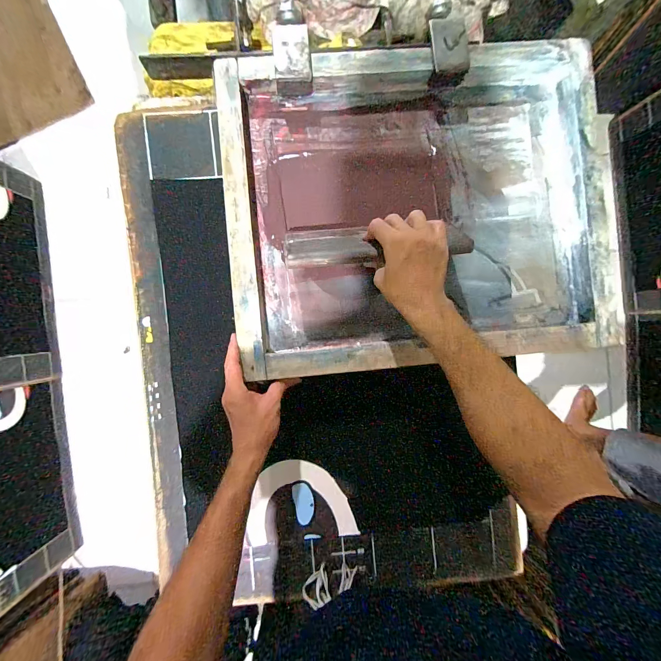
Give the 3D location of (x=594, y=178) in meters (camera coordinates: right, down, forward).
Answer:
(0.399, -0.230, 0.450)

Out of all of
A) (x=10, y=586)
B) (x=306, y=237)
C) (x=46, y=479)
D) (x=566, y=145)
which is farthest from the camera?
(x=46, y=479)

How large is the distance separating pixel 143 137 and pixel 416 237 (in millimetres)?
451

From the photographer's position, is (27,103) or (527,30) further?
(27,103)

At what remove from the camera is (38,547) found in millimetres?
1108

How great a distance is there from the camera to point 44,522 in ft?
3.76

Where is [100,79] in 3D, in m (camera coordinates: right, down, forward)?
(-0.939, -1.025, 1.220)

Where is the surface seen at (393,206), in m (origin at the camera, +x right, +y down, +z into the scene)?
(0.100, -0.198, 0.475)

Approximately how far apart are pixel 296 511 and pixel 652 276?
5.138 ft

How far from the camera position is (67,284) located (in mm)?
1326

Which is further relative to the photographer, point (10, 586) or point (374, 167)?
point (10, 586)

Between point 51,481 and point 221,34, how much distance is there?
1.60 meters

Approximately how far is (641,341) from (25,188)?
256.4cm

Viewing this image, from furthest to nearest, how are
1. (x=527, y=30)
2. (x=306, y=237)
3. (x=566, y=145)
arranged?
(x=527, y=30) > (x=566, y=145) > (x=306, y=237)

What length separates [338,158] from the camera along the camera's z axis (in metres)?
0.47

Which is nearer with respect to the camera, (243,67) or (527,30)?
(243,67)

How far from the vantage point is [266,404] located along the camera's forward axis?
0.40 m

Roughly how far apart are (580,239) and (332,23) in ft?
1.80

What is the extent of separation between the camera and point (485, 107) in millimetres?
484

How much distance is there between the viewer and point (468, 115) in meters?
0.48

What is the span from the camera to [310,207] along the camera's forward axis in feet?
1.54

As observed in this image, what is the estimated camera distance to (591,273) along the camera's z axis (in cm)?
45.5

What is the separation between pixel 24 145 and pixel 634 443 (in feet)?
7.61
